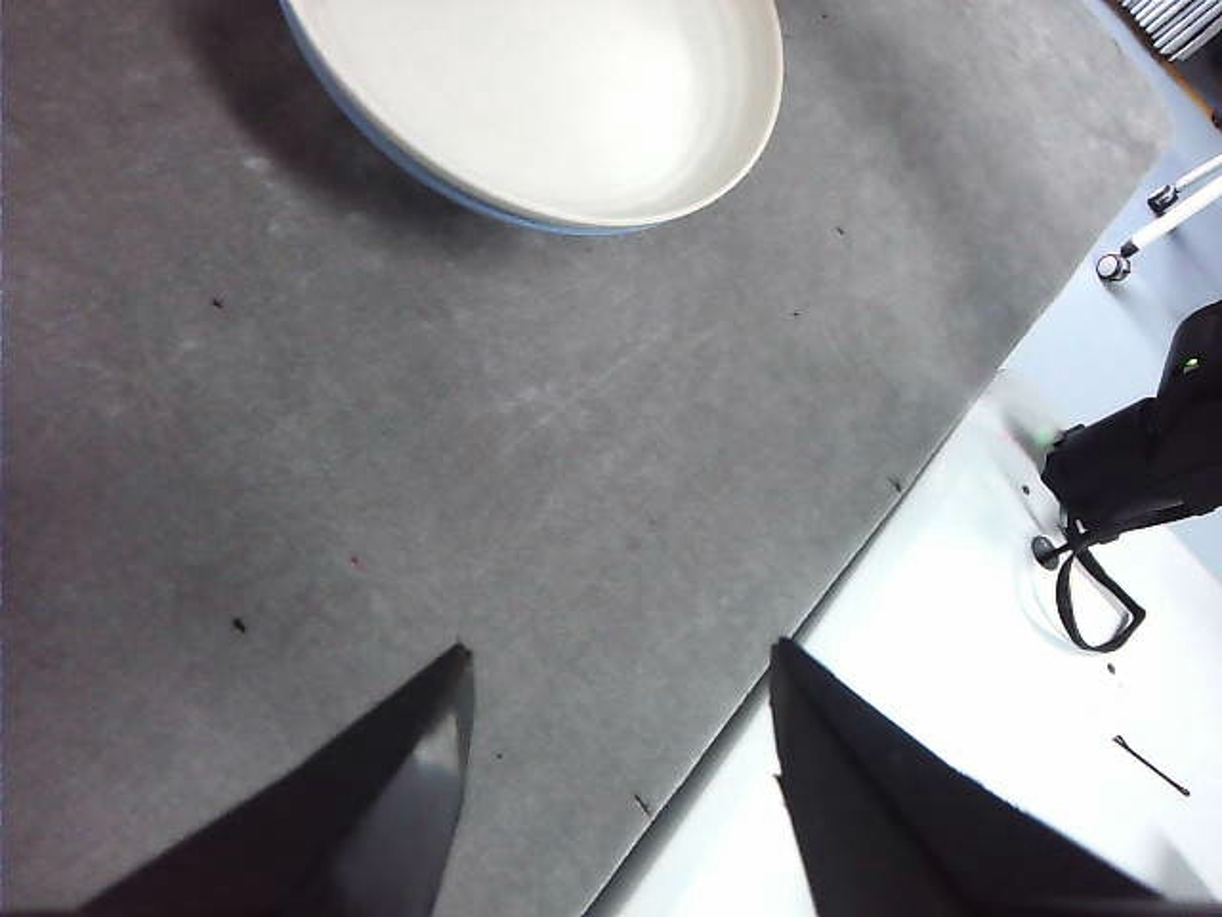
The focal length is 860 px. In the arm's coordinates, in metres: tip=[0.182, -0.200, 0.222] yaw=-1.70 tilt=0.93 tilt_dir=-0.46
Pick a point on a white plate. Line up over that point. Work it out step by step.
White plate: at (571, 86)
Going straight down, the gripper lands at: (385, 825)
Gap right in the picture ≈ 0.035 m
Gap up in the picture ≈ 0.309 m
Picture right, in the arm's axes = (cos(yaw), sin(yaw)) = (cos(-1.70), sin(-1.70)) = (-0.129, -0.992)
Picture up, in the arm's axes = (-sin(yaw), cos(yaw)) = (0.992, -0.129)
Move = gap right × picture right + gap up × picture up = 0.035 × (-0.129, -0.992) + 0.309 × (0.992, -0.129) = (0.302, -0.075) m
New position = tip + move = (0.182, -0.200) + (0.302, -0.075) = (0.484, -0.275) m
Length of the move = √(0.302² + (-0.075)²) = 0.311 m
Lined up already (within 0.02 m)? 0.311 ≥ 0.02, so no
